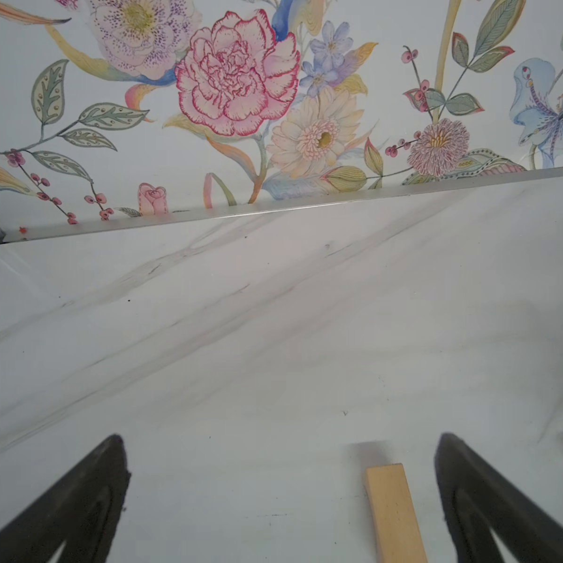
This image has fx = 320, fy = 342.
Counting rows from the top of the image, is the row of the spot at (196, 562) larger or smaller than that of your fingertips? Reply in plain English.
The row number is larger for the spot at (196, 562).
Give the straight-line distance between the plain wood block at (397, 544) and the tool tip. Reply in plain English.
The plain wood block at (397, 544) is located 20.0 cm from the end effector's fingertips.
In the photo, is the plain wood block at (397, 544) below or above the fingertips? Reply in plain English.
The plain wood block at (397, 544) appears below the fingertips in the photo.
